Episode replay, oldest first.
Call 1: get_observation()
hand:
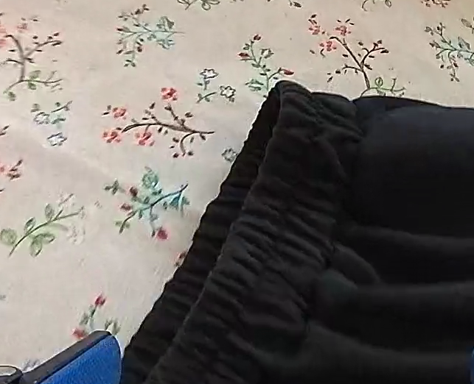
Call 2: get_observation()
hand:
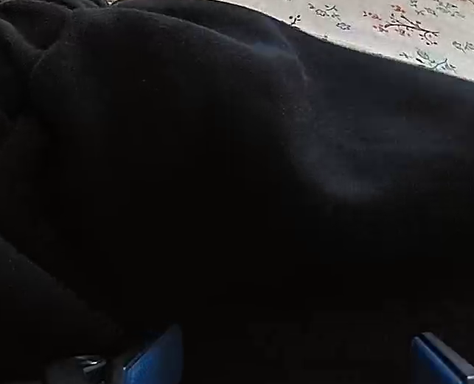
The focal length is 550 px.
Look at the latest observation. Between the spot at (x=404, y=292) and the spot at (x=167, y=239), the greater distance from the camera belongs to the spot at (x=404, y=292).
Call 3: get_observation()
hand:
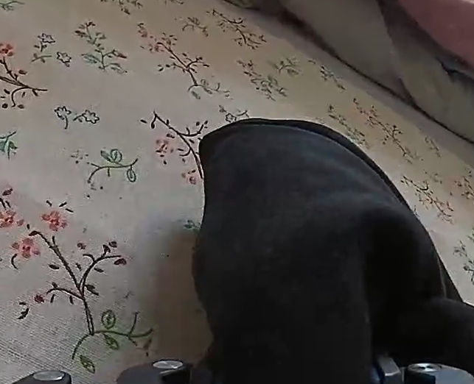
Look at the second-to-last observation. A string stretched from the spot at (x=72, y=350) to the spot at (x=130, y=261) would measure 0.025 m.
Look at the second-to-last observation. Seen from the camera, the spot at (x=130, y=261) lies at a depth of 0.126 m.
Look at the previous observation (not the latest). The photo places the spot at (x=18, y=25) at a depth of 0.129 m.
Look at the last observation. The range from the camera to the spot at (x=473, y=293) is 0.342 m.
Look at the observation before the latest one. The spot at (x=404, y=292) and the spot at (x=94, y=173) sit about 0.091 m from each other.
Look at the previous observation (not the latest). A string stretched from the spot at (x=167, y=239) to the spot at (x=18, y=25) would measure 0.067 m.
